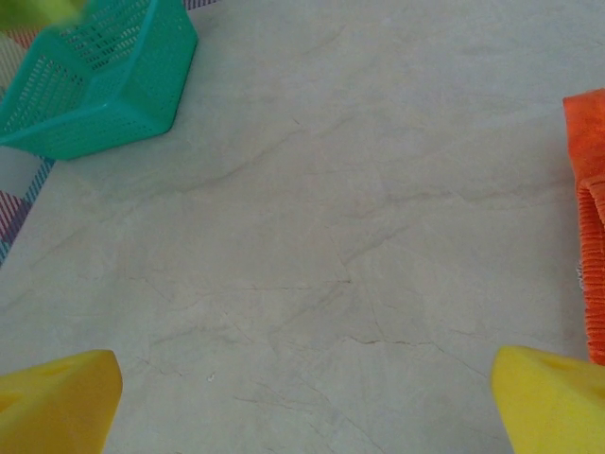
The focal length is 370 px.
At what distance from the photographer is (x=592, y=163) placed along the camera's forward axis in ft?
0.753

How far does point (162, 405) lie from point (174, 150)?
1.058 ft

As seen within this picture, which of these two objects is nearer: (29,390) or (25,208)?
(29,390)

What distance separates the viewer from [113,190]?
1.804 ft

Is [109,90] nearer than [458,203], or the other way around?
[458,203]

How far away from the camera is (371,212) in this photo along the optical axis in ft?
1.097

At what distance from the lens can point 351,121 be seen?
384 mm

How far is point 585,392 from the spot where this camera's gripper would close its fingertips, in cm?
5.7

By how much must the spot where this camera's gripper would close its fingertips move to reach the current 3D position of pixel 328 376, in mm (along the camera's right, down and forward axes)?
(23, 84, 204)

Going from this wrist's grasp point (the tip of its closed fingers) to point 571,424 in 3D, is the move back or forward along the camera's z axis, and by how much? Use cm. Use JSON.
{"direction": "back", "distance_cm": 2.6}

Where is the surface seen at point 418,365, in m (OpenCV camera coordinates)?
(0.087, 0.100, 0.269)

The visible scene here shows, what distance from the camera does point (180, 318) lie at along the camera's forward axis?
1.293ft

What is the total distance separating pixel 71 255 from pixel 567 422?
60.5 cm

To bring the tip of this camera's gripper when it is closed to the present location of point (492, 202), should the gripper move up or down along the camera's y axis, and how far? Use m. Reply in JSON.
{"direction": "up", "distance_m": 0.055}

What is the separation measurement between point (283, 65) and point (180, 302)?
31.5cm

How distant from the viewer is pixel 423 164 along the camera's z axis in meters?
0.328

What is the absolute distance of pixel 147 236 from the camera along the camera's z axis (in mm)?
471

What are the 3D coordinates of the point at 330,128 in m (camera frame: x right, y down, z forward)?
(0.034, -0.106, 0.394)

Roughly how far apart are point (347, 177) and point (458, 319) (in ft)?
0.535

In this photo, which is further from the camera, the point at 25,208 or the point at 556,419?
the point at 25,208

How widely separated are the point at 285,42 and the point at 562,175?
36.7 cm

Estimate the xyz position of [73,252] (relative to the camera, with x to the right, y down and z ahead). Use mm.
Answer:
(-330, 35, 541)

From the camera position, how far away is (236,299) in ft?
1.207

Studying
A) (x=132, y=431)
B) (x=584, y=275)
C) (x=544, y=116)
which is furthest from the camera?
(x=132, y=431)

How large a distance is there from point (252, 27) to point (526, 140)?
0.414 m

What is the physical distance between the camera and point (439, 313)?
0.276 metres

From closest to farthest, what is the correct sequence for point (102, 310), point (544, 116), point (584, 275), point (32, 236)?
point (584, 275), point (544, 116), point (102, 310), point (32, 236)
